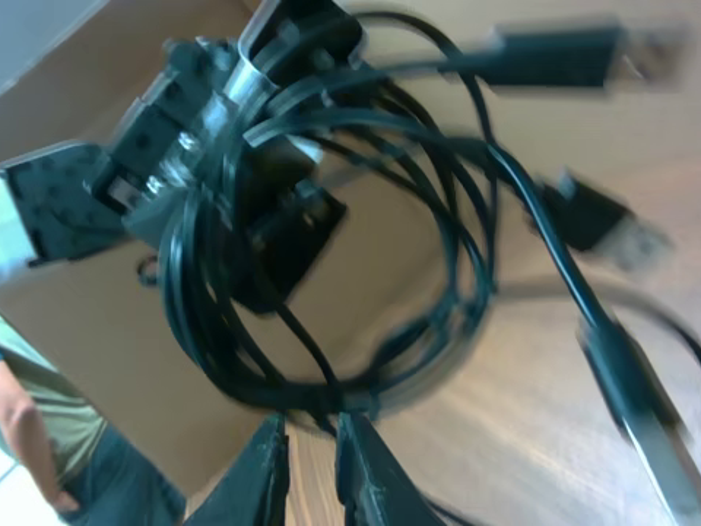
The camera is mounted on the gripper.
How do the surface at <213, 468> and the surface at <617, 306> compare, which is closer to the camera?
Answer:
I'd say the surface at <617, 306>.
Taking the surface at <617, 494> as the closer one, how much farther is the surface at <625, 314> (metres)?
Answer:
Around 0.122m deeper.
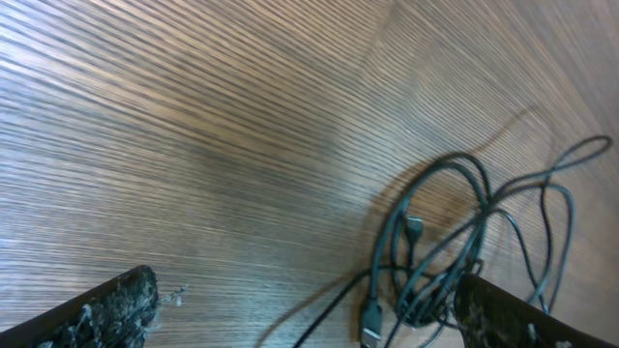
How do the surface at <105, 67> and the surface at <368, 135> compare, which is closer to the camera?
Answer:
I'd say the surface at <105, 67>.
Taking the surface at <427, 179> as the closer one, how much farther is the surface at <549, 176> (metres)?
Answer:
Around 0.085m deeper.
